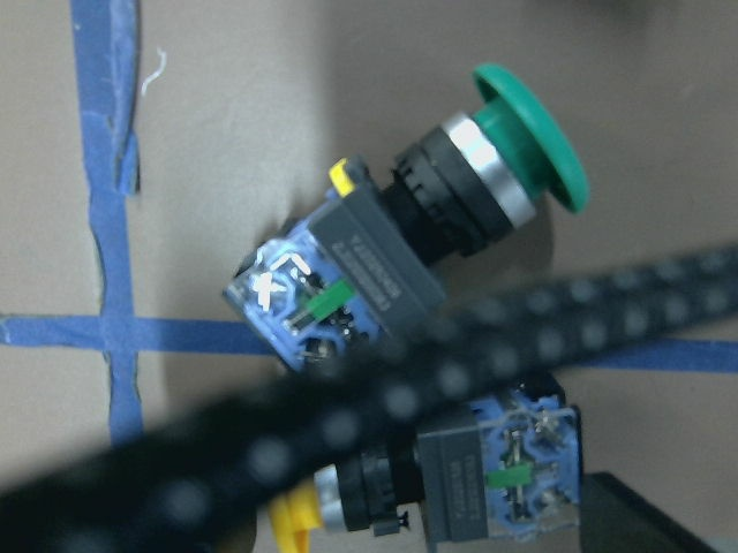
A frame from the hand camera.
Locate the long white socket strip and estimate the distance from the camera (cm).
This image doesn't seem to have a long white socket strip in it.
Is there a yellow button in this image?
Yes
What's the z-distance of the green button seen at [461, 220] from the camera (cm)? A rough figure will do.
Roughly 12 cm
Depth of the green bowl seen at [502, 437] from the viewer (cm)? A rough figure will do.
I can't see the green bowl here.
